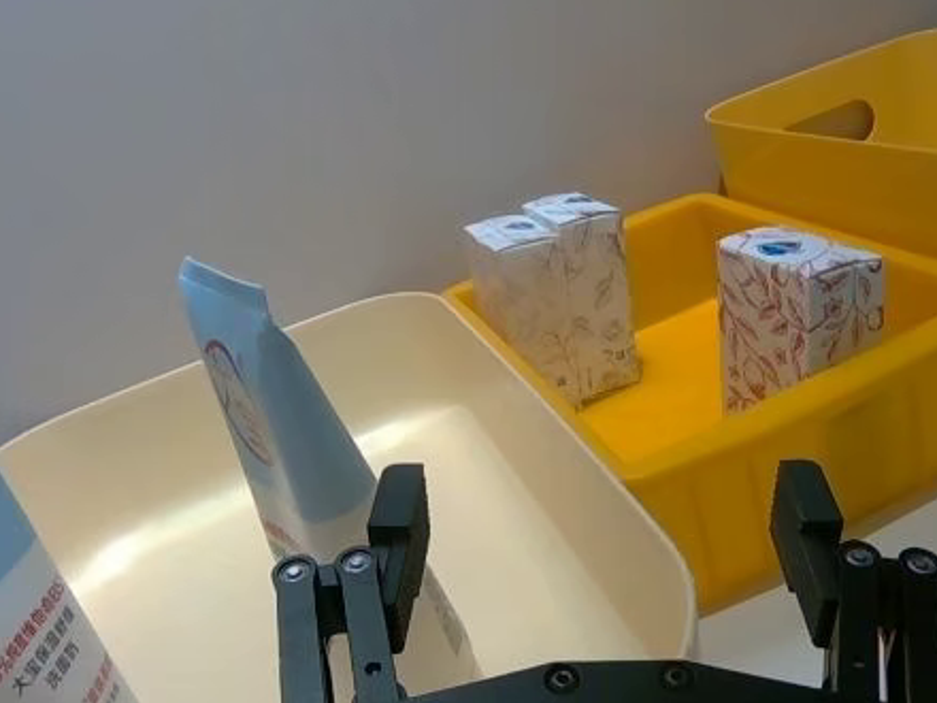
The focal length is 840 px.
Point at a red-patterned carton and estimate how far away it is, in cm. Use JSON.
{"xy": [799, 297], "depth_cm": 29.7}
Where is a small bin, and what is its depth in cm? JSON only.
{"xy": [899, 414], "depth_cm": 31.0}
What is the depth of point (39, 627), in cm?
23.5
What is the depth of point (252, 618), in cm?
36.7
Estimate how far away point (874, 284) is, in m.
0.301
